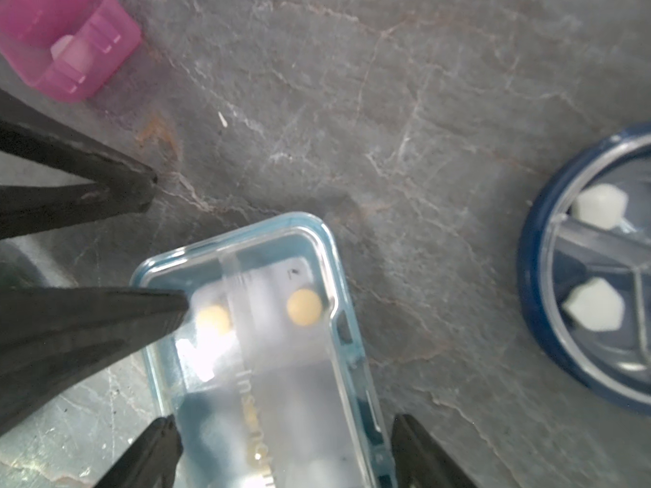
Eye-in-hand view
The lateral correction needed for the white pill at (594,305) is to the right.
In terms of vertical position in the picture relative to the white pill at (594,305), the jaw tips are further down.
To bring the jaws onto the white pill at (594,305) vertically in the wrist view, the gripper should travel 3.2 centimeters up.
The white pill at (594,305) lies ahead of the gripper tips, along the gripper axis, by 1.5 centimeters.
